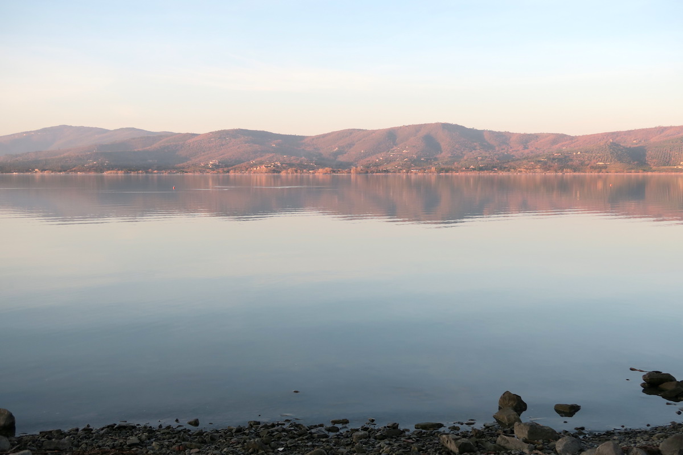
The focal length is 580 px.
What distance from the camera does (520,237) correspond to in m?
33.2

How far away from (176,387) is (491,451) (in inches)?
234

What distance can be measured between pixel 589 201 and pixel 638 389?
5862cm

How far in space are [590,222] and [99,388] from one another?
38.1 meters

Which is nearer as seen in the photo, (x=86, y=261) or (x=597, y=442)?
(x=597, y=442)

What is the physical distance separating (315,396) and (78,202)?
59.9m

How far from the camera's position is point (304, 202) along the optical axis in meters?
63.7

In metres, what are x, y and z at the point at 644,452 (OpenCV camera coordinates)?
(4.13, 3.07, 7.84)

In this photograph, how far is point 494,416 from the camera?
979 cm

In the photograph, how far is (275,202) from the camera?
64.9m

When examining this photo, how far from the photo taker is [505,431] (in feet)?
30.1

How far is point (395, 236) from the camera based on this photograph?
33500 millimetres

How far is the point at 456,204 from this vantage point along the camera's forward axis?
60.6 metres

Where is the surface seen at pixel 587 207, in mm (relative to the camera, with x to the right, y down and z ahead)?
(24084, -1981, 56406)

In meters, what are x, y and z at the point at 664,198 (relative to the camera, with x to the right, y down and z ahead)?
(38.92, -3.46, 69.31)

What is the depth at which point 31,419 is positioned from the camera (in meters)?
9.72

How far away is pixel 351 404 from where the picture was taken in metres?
10.3

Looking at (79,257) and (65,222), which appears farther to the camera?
(65,222)

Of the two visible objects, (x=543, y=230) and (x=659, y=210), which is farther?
(x=659, y=210)

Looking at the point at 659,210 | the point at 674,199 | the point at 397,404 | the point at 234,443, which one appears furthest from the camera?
the point at 674,199

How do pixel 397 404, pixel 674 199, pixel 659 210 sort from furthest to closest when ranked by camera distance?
pixel 674 199
pixel 659 210
pixel 397 404

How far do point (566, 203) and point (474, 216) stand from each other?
1984 cm

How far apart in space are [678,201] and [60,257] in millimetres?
64530
